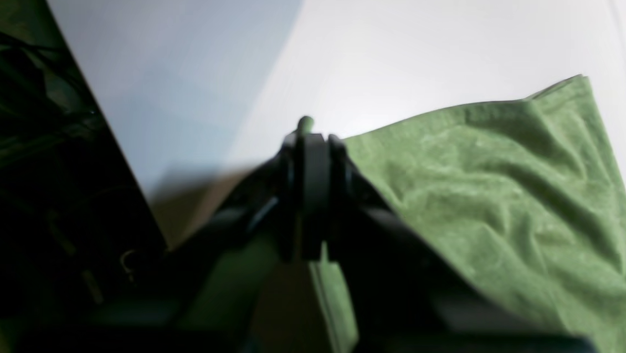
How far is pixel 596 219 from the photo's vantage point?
0.27 m

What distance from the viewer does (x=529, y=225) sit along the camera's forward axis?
0.25 metres

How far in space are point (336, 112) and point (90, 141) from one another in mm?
854

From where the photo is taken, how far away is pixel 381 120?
0.23m

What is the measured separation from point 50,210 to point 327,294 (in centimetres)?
87.0

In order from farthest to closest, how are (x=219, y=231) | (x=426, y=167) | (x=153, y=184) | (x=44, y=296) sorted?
(x=44, y=296) → (x=426, y=167) → (x=153, y=184) → (x=219, y=231)

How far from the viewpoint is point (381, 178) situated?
21.7 centimetres

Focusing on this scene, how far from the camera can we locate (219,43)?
204 millimetres

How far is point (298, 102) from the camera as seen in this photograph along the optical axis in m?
0.21

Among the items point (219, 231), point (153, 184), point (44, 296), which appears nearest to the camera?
point (219, 231)

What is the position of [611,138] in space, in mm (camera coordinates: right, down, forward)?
(332, -42, 337)

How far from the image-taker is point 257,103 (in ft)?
0.67

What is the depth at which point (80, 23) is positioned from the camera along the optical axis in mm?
176

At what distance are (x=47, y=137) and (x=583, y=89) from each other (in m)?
1.09

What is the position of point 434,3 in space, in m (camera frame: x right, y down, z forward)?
(0.117, -0.167, 0.291)

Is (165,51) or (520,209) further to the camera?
(520,209)

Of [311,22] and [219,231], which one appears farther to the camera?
[311,22]

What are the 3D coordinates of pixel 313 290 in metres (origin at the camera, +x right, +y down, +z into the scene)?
(0.000, 0.068, 0.182)

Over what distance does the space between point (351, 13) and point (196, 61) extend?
0.453 ft

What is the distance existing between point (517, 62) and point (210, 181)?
0.33m

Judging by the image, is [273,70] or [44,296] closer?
[273,70]

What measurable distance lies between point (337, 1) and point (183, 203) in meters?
0.20

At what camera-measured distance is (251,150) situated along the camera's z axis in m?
0.19
